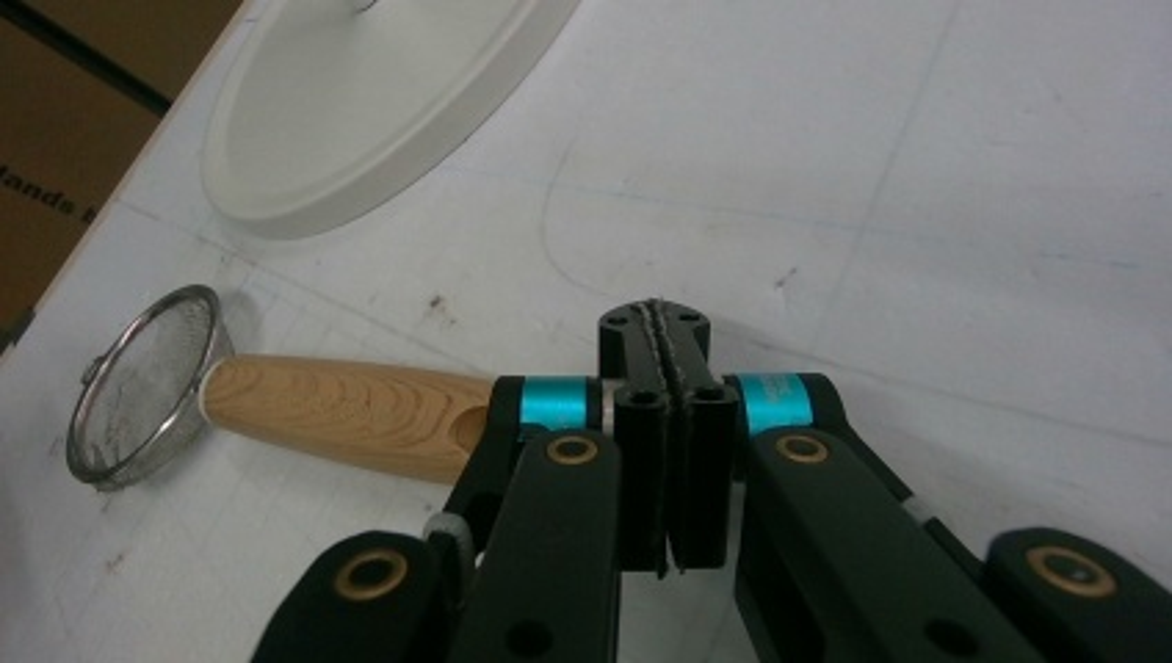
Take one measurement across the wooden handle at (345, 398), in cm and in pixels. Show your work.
True size ≈ 2.1 cm
Edges: (335, 458), (351, 363)
Size in pixels = √((351 − 335)² + (458 − 363)²) = 96 px
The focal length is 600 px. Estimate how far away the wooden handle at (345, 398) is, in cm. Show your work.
Distance = focal length × true size / size in pixels = 600 × 2.1 / 96 = 13.1 cm
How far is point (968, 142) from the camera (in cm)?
10.0
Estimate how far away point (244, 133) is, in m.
0.25
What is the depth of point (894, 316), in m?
0.10
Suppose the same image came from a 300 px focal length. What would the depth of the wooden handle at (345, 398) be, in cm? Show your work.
Distance = focal length × true size / size in pixels = 300 × 2.1 / 96 = 6.6 cm
